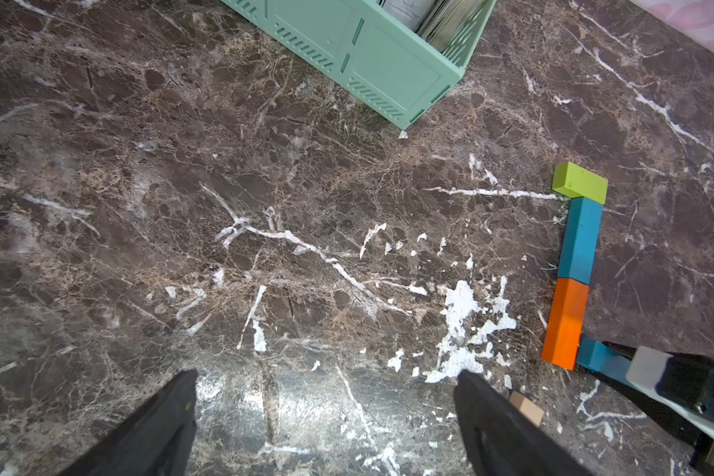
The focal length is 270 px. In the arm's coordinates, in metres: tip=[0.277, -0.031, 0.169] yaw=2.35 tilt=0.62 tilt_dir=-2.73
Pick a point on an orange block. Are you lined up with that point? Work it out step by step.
Orange block: pixel (567, 316)
Where the gripper would land if it went straight down: (283, 311)
Error right in the image: about 0.303 m
Error up in the image: about -0.012 m
Image right, in the arm's axes = (cos(yaw), sin(yaw)) = (cos(2.35), sin(2.35)) = (-0.703, 0.711)
Image up, in the arm's axes = (-sin(yaw), cos(yaw)) = (-0.711, -0.703)
Move = error right * image right + error up * image up = 0.303 * (-0.703, 0.711) + (-0.012) * (-0.711, -0.703) = (-0.204, 0.224) m
New position = tip + move = (0.277, -0.031) + (-0.204, 0.224) = (0.073, 0.193) m
Length of the move = sqrt((-0.204)^2 + 0.224^2) = 0.303 m
Lined up (within 0.02 m)? 0.303 >= 0.02, so no
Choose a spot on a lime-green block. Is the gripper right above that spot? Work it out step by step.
Lime-green block: pixel (575, 181)
Where the gripper would land if it went straight down: (283, 311)
Error right in the image: about 0.323 m
Error up in the image: about 0.126 m
Image right, in the arm's axes = (cos(yaw), sin(yaw)) = (cos(2.35), sin(2.35)) = (-0.703, 0.711)
Image up, in the arm's axes = (-sin(yaw), cos(yaw)) = (-0.711, -0.703)
Move = error right * image right + error up * image up = 0.323 * (-0.703, 0.711) + 0.126 * (-0.711, -0.703) = (-0.317, 0.141) m
New position = tip + move = (0.277, -0.031) + (-0.317, 0.141) = (-0.040, 0.110) m
Length of the move = sqrt((-0.317)^2 + 0.141^2) = 0.347 m
Lined up (within 0.02 m)? 0.347 >= 0.02, so no
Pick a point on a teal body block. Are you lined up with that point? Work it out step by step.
Teal body block: pixel (583, 225)
Where the gripper would land if it went straight down: (283, 311)
Error right in the image: about 0.331 m
Error up in the image: about 0.081 m
Image right, in the arm's axes = (cos(yaw), sin(yaw)) = (cos(2.35), sin(2.35)) = (-0.703, 0.711)
Image up, in the arm's axes = (-sin(yaw), cos(yaw)) = (-0.711, -0.703)
Move = error right * image right + error up * image up = 0.331 * (-0.703, 0.711) + 0.081 * (-0.711, -0.703) = (-0.290, 0.178) m
New position = tip + move = (0.277, -0.031) + (-0.290, 0.178) = (-0.013, 0.147) m
Length of the move = sqrt((-0.290)^2 + 0.178^2) = 0.340 m
Lined up (within 0.02 m)? 0.340 >= 0.02, so no
